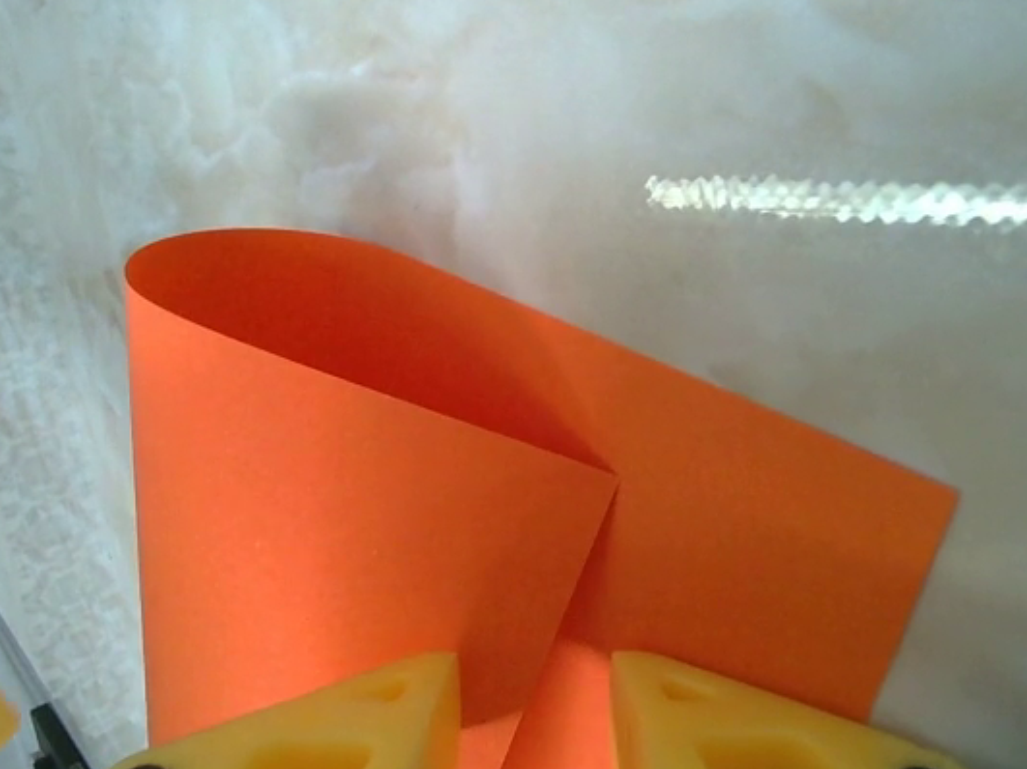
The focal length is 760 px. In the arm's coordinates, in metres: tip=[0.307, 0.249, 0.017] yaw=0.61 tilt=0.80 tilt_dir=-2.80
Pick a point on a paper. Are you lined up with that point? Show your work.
Paper: pixel (383, 451)
Where the gripper would land if lowered straight down: (537, 687)
Gap right in the image: about -0.013 m
Gap up in the image: about 0.031 m
Image right, in the arm's axes = (cos(yaw), sin(yaw)) = (cos(0.61), sin(0.61)) = (0.820, 0.573)
Image up, in the arm's axes = (-sin(yaw), cos(yaw)) = (-0.573, 0.820)
Move = gap right * image right + gap up * image up = -0.013 * (0.820, 0.573) + 0.031 * (-0.573, 0.820) = (-0.028, 0.018) m
New position = tip + move = (0.307, 0.249) + (-0.028, 0.018) = (0.279, 0.267) m
Distance to move = sqrt((-0.028)^2 + 0.018^2) = 0.033 m
Lined up (within 0.02 m)? 0.033 >= 0.02, so no
